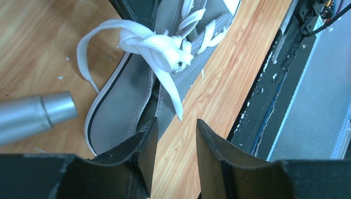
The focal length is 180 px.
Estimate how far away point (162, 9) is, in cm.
17.3
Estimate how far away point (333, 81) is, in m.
0.48
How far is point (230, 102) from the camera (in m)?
0.28
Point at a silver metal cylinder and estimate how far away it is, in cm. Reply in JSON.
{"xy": [37, 117], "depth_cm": 13.4}
